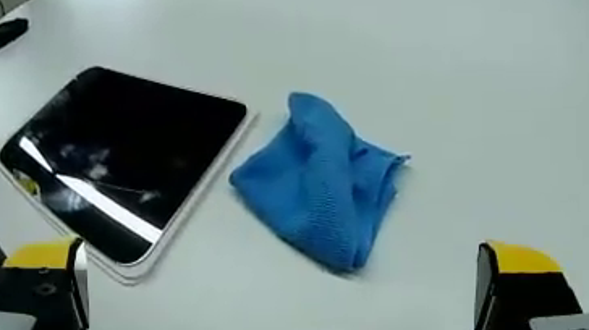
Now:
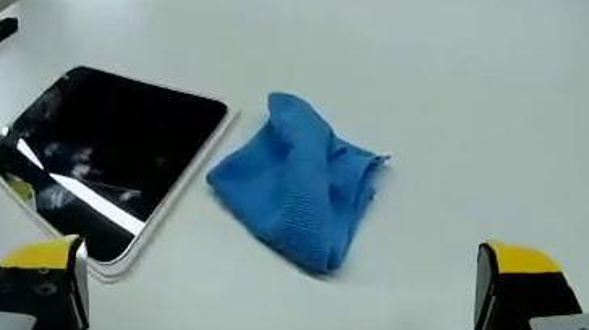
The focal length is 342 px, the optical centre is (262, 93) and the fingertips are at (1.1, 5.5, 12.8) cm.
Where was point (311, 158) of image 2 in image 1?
[333, 159]
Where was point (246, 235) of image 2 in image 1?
[269, 235]
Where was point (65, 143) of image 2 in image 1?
[80, 144]
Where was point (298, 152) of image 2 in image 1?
[321, 153]
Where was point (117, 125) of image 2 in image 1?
[134, 126]
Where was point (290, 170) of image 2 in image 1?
[313, 171]
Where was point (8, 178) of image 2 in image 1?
[18, 177]
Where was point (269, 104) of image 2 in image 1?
[290, 104]
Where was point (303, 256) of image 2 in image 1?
[327, 255]
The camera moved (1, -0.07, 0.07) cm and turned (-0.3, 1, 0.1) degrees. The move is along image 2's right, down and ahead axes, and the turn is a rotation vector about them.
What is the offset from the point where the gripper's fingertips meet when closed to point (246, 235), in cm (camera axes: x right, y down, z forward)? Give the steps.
Same point in image 1: (269, 235)
Lens distortion: too large to triangulate
Depth ≈ 18.6 cm
Right of the camera ≈ -0.9 cm
Down from the camera ≈ 8.3 cm
Offset = (right, down, depth) − fingertips = (-0.9, 8.3, 18.6) − (1.1, 5.5, 12.8) = (-2.0, 2.8, 5.8) cm
Would closing now pinch that exact spot? no
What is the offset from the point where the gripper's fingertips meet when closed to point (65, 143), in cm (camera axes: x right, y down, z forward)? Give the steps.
Same point in image 1: (80, 144)
Lens distortion: too large to triangulate
Depth ≈ 26.0 cm
Right of the camera ≈ -17.2 cm
Down from the camera ≈ 4.4 cm
Offset = (right, down, depth) − fingertips = (-17.2, 4.4, 26.0) − (1.1, 5.5, 12.8) = (-18.3, -1.1, 13.2) cm
Would closing now pinch that exact spot? no
